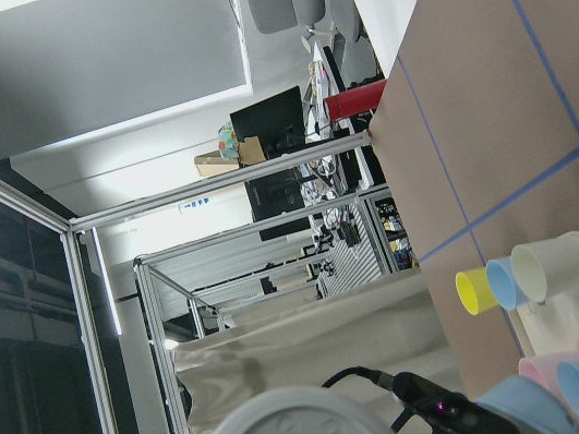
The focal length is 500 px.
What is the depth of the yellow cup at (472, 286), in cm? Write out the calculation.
Actual size ≈ 7.4 cm
Edges: (467, 270), (482, 311)
Size in pixels = √((482 - 467)² + (311 - 270)²) = 44 px
Distance from the camera = focal length · actual size / size in pixels = 500 · 7.4 / 44 = 84.1 cm
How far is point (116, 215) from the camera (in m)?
1.471
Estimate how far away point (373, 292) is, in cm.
192.9
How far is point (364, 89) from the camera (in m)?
1.348
